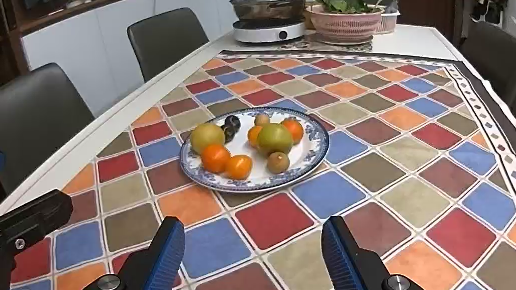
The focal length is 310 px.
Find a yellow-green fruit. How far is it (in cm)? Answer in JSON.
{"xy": [207, 134], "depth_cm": 43.0}
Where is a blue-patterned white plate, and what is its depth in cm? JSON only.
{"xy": [305, 155], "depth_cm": 42.1}
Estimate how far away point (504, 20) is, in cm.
147.8
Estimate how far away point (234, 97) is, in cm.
62.8
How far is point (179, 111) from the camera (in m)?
0.603
